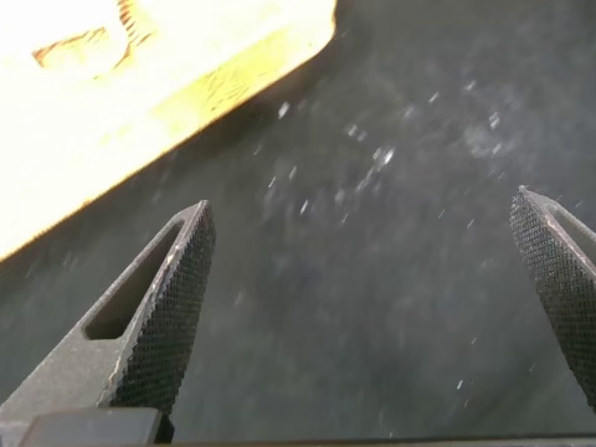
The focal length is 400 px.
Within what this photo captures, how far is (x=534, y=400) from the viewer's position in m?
0.281

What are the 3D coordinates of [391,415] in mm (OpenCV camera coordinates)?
(66, 135, 277)

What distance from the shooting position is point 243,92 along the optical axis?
30.9cm

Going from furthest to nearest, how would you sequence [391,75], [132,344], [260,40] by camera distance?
[391,75], [260,40], [132,344]

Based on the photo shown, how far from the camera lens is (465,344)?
0.946 feet

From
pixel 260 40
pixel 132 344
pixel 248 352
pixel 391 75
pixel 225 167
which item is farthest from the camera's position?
pixel 391 75

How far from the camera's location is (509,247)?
0.305 m

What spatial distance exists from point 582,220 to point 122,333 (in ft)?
1.162

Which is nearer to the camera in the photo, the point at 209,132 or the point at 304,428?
the point at 304,428

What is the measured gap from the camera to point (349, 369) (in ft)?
0.927

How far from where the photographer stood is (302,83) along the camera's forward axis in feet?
1.071

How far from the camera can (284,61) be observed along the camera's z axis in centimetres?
30.9

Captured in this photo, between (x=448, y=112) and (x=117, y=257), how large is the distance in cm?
28.1

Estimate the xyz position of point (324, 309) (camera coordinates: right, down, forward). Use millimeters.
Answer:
(20, 62, 290)

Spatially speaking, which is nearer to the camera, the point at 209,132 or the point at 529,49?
the point at 209,132

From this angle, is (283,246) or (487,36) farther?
(487,36)

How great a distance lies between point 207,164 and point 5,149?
14.0 centimetres

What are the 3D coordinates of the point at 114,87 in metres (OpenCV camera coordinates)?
(-0.137, -0.102, 0.311)

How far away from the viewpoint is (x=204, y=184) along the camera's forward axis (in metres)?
0.306

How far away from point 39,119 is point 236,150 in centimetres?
14.2

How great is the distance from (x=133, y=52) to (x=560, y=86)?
1.181ft

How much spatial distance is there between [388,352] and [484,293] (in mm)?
88

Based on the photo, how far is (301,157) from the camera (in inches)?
12.35
